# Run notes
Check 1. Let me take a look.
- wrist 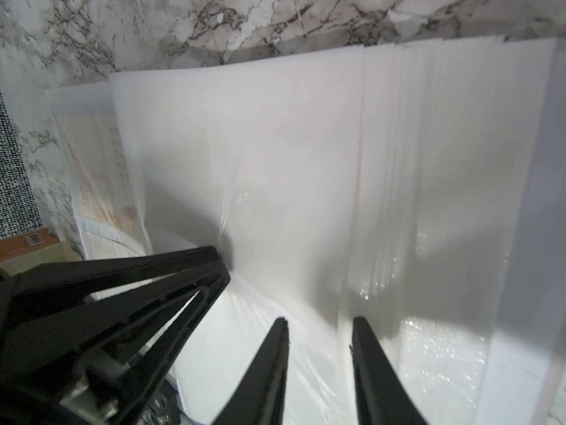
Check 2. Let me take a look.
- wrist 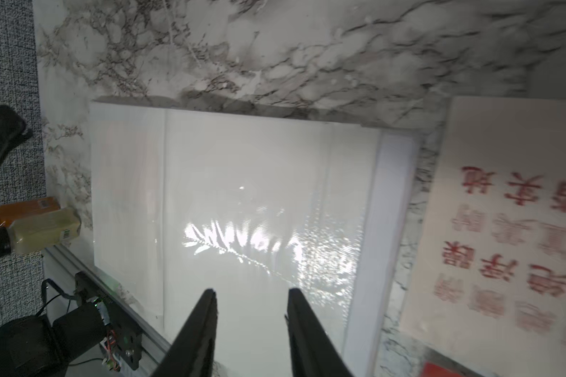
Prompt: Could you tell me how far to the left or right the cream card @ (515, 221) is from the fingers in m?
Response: 0.141 m to the right.

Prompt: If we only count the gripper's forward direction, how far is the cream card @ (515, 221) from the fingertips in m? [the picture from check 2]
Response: Roughly 0.043 m.

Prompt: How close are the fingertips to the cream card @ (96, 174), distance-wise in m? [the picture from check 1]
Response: Roughly 0.262 m.

